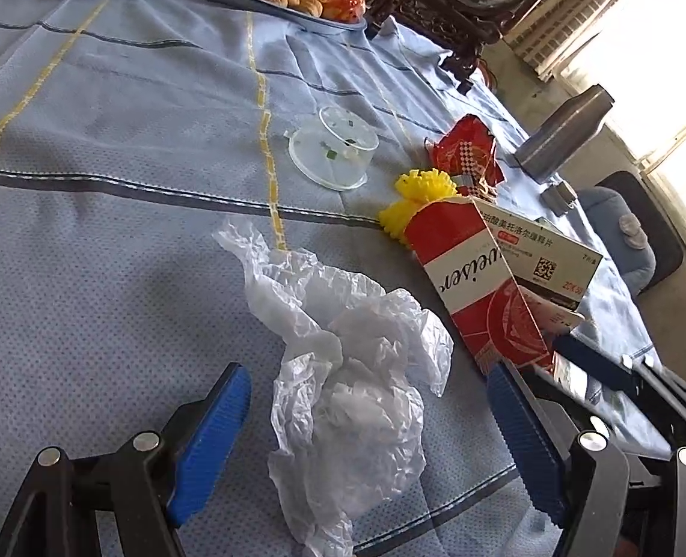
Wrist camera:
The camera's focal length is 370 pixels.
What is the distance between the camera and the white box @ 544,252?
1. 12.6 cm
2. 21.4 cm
2

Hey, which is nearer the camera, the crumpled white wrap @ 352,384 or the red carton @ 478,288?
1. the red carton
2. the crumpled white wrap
2

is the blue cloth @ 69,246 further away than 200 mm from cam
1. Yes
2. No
2

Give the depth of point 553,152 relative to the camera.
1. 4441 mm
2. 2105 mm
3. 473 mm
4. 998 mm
3

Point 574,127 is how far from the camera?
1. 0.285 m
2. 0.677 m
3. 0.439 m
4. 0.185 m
3

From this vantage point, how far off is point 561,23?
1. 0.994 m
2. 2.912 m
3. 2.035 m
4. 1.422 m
1

